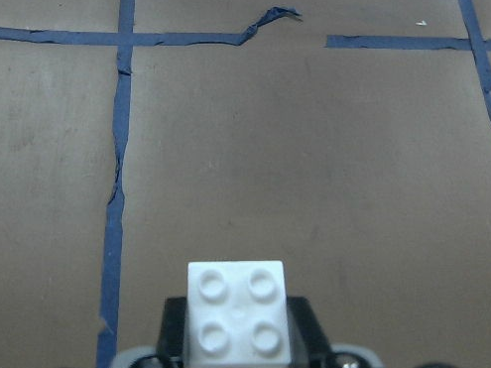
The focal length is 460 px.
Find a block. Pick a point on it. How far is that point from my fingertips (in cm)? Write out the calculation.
Where the fingertips would meet: at (236, 326), depth ≈ 16.0 cm
Block: at (236, 299), depth ≈ 15.0 cm
Ahead = object depth - fingertip depth = 15.0 - 16.0 = -1.0 cm
Right of the fingertips ≈ -0.1 cm
Down from the fingertips ≈ -1.3 cm
Total distance = √(ahead² + right² + down²) = √((-1.0)² + (-0.1)² + (-1.3)²) = 1.6 cm
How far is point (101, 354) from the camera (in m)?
0.24
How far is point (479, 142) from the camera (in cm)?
28.9
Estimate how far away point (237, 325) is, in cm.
14.7
